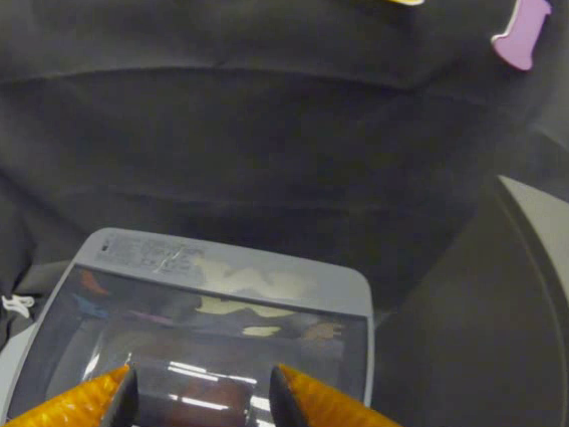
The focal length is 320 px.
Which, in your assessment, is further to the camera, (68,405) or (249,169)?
(249,169)

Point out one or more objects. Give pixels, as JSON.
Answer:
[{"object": "small grey top-loading washing machine", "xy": [205, 362]}]

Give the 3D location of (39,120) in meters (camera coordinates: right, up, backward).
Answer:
(-0.342, 0.172, -0.353)

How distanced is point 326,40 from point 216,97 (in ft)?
0.556

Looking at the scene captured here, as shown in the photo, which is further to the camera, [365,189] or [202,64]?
[365,189]

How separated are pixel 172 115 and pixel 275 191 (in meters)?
0.201

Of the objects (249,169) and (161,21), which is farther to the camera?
(249,169)

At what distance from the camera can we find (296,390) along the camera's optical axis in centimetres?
12.4

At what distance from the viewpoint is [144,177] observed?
453mm

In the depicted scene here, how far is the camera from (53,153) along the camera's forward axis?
0.396 metres

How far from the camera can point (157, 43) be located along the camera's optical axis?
323mm

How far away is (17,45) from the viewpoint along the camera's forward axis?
0.870ft

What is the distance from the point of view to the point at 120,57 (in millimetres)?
324

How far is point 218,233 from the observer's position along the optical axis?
0.546 meters

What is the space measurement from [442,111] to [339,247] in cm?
33.5

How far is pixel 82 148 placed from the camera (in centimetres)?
40.2

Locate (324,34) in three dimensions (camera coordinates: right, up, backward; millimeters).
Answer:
(65, 257, -345)

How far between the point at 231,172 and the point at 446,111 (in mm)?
350
